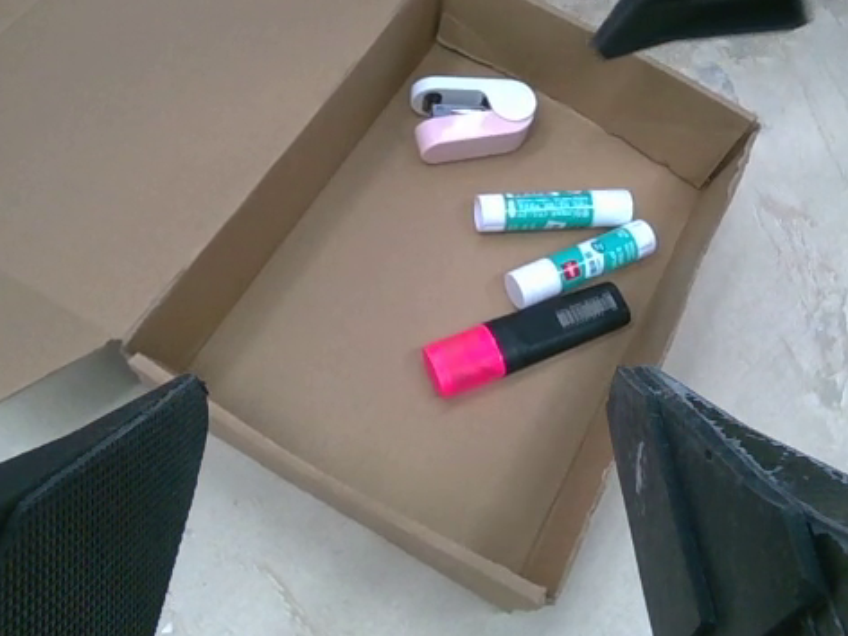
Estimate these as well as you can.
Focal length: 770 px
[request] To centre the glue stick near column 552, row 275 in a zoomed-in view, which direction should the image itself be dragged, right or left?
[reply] left
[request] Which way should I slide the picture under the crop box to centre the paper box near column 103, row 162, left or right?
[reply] right
